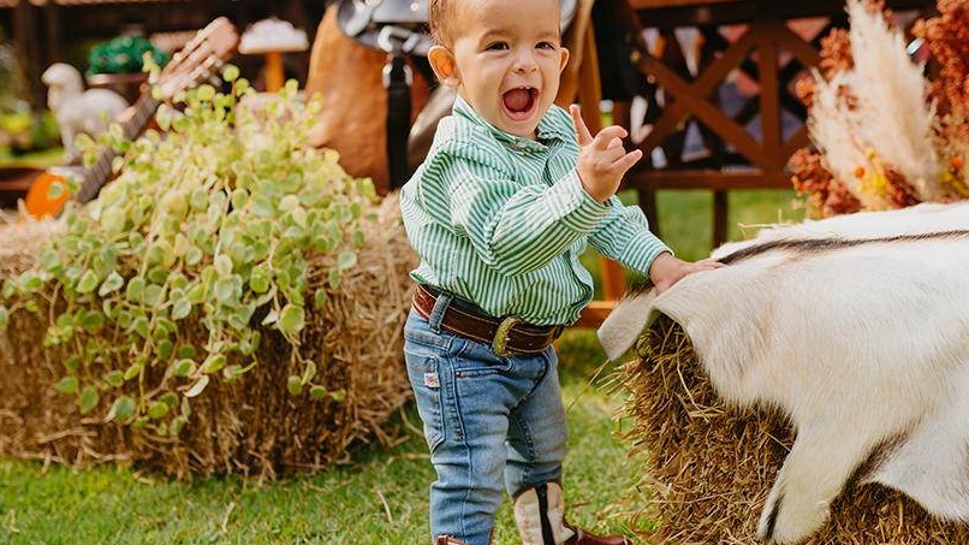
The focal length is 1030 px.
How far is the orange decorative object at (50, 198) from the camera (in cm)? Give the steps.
Opposite edges: (47, 170), (47, 218)
Real size ≈ 17.0 cm
Apparent size = 218 − 170 = 48 px
Distance from the camera = focal length × real size ÷ apparent size = 1030 × 17.0 ÷ 48 = 364.8 cm
